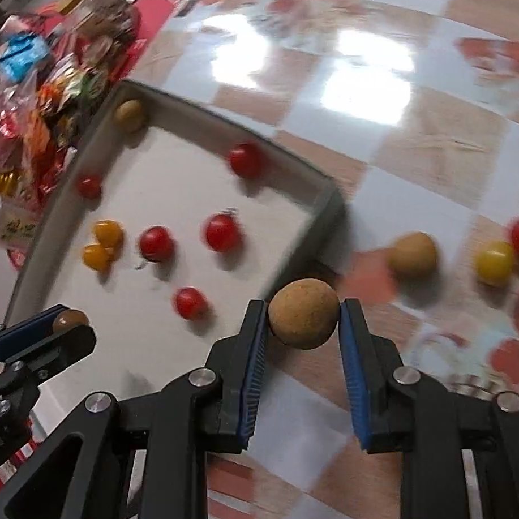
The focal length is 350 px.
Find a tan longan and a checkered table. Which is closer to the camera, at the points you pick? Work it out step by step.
Tan longan: at (303, 313), depth: about 11.1 cm
Checkered table: at (423, 7), depth: about 20.7 cm
Depths: 11.1 < 20.7
Closer: tan longan
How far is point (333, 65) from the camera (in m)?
0.22
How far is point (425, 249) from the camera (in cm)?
15.5
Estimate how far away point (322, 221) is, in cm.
17.4
